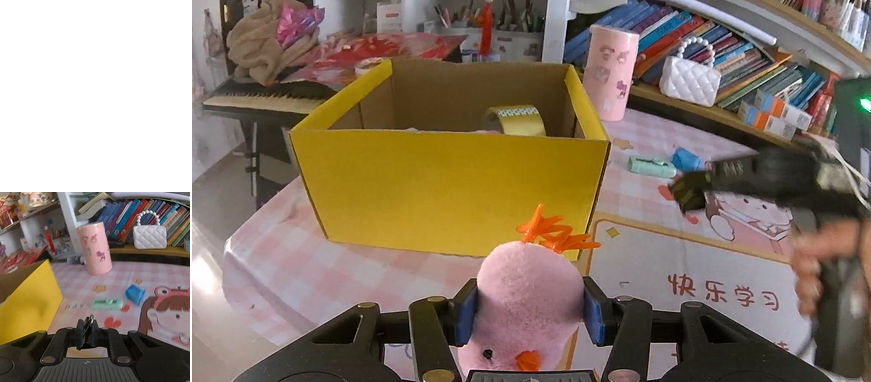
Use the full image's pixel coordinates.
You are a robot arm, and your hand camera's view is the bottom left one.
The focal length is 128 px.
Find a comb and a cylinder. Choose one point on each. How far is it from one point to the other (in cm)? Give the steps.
Comb: pixel (106, 304), depth ~ 26.9 cm
Cylinder: pixel (94, 248), depth ~ 36.5 cm
Offset in the image plane ~ 15.9 cm
Depth offset = 36.5 - 26.9 = 9.6 cm
Distance = sqrt(offset in the image plane**2 + depth offset**2) = sqrt(15.9**2 + 9.6**2) = 18.6 cm
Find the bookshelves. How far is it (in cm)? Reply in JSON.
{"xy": [167, 213], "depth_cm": 32.9}
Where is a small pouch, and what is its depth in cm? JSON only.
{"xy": [134, 294], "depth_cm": 26.6}
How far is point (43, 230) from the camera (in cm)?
81.6
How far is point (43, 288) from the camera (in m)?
0.266
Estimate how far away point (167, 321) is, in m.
0.204
